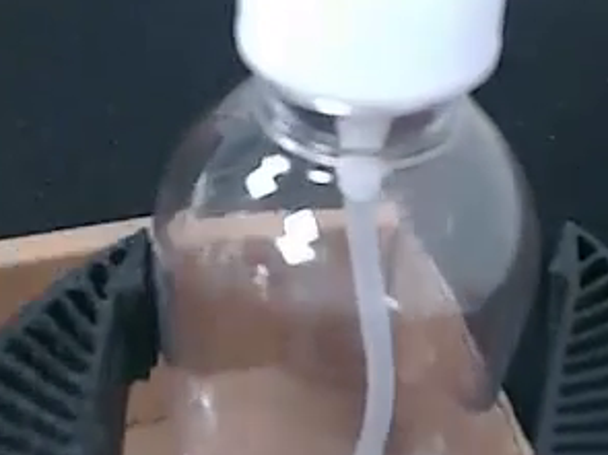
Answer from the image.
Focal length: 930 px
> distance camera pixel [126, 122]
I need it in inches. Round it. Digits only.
10
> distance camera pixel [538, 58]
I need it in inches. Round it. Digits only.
10
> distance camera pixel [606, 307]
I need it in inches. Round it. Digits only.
4
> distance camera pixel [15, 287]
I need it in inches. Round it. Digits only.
6
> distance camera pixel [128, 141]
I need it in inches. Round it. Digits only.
10
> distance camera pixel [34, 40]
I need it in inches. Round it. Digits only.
11
